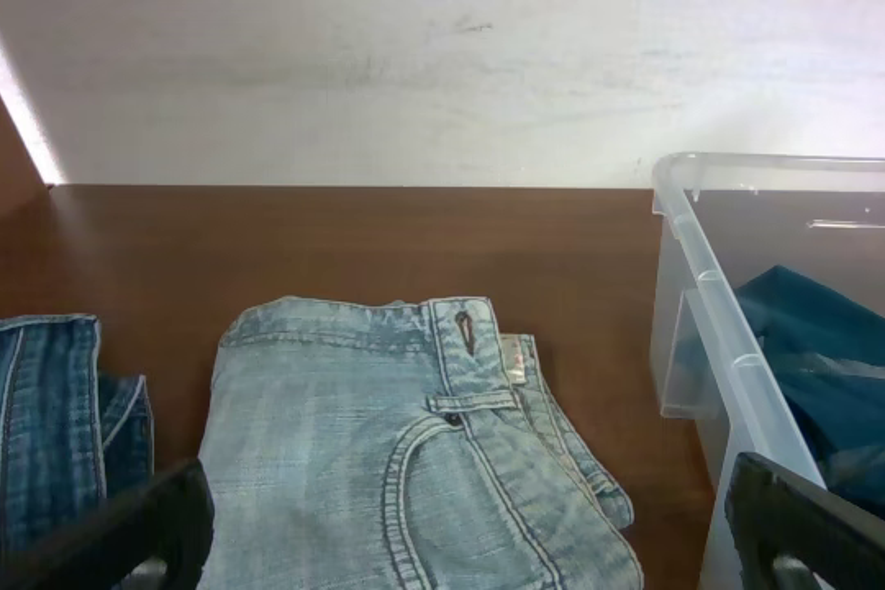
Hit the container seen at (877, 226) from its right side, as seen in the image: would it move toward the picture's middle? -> Yes
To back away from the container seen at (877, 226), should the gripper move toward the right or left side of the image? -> Left
